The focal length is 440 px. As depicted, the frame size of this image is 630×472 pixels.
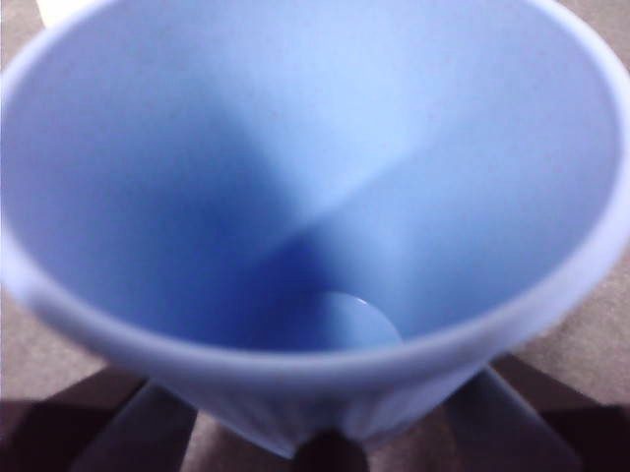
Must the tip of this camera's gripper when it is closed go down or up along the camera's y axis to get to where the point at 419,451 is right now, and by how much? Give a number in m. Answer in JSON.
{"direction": "down", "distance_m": 0.035}

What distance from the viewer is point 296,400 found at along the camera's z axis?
4.3cm

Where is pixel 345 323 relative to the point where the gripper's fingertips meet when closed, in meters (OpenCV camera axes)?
(0.007, 0.004, 0.013)

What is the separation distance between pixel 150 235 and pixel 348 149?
4.7cm

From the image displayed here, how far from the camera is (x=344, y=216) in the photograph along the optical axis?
12.1cm

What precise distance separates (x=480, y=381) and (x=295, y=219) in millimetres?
62

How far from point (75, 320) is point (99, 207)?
0.036 meters

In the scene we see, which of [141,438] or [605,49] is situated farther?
[141,438]

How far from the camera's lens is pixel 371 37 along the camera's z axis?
3.26 inches

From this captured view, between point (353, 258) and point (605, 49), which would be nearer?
point (605, 49)

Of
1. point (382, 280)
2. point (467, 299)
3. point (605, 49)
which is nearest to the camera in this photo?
point (605, 49)

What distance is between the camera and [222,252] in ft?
0.373

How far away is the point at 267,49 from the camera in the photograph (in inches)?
3.37

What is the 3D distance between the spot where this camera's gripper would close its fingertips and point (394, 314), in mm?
23

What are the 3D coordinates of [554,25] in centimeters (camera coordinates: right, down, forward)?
(3.3, -3.0, 6.3)

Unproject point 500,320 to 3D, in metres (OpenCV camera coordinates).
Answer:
(0.017, 0.008, 0.042)

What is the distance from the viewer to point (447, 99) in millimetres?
83

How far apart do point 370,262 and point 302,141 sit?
0.153 ft

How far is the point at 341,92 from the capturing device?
0.303ft

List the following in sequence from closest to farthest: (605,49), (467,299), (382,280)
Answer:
(605,49) < (467,299) < (382,280)

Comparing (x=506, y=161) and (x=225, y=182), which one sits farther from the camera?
(x=225, y=182)

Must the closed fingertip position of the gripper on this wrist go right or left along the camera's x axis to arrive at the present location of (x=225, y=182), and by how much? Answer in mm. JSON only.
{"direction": "left", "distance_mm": 22}

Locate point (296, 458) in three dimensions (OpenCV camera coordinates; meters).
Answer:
(-0.004, 0.032, 0.063)

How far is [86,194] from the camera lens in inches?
2.77

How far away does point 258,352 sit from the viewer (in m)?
0.123

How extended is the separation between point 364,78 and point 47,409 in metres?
0.080

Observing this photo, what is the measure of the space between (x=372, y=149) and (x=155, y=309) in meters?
0.057
